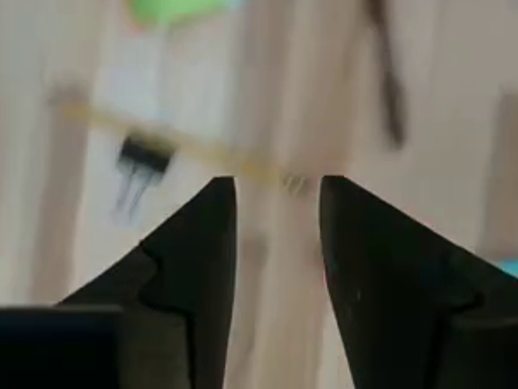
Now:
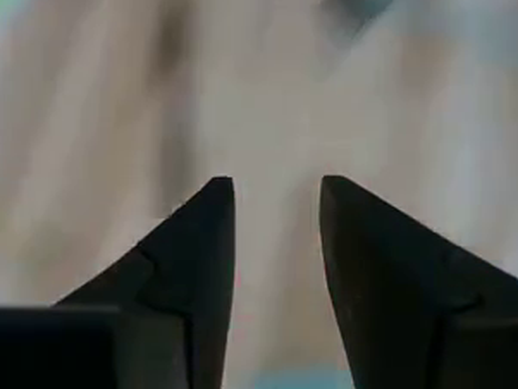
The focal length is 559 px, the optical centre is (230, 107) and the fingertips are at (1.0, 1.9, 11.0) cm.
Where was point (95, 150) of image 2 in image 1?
[325, 97]
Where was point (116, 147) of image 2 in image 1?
[341, 91]
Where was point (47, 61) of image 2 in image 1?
[275, 30]
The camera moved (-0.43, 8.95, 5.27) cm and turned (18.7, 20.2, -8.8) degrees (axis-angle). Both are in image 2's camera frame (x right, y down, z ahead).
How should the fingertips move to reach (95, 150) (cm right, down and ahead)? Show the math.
In image 1: (325, 97)
Lens distortion: small
Corrected for the turn = (325, 97) rotated by (-18.7, -20.2, 8.8) degrees = (110, 287)
Parallax in y = 287 - 150 = 137 px
Pixels from centre = 287 - 107 = 180 px
Depth = (focal length · move down - pixels from centre · move ahead) / parallax = (559 · 8.95 - 180 · 5.27) / 137 = (5003.05 - 948.6) / 137 = 4054.45 / 137 = 29.6 cm
Right of the camera = (x - centre x) · depth / focal length = (95 - 230) · 29.6 / 559 = -7.1 cm
Down from the camera = (y - centre y) · depth / focal length = (150 - 107) · 29.6 / 559 = 2.3 cm
From the fingertips = (right, down, depth) - fingertips = (-7.1, 2.3, 29.6) - (1.0, 1.9, 11.0) = (-8.1, 0.4, 18.6) cm
Is that point where the fingertips would close? no
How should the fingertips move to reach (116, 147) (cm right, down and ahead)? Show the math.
In image 1: (341, 91)
Lens distortion: small
Corrected for the turn = (341, 91) rotated by (-18.7, -20.2, 8.8) degrees = (128, 282)
Parallax in y = 282 - 147 = 135 px
Pixels from centre = 282 - 107 = 175 px
Depth = (focal length · move down - pixels from centre · move ahead) / parallax = (559 · 8.95 - 175 · 5.27) / 135 = (5003.05 - 922.25) / 135 = 4080.8 / 135 = 30.2 cm
Right of the camera = (x - centre x) · depth / focal length = (116 - 230) · 30.2 / 559 = -6.2 cm
Down from the camera = (y - centre y) · depth / focal length = (147 - 107) · 30.2 / 559 = 2.2 cm
From the fingertips = (right, down, depth) - fingertips = (-6.2, 2.2, 30.2) - (1.0, 1.9, 11.0) = (-7.2, 0.3, 19.2) cm
Is that point where the fingertips would close? no
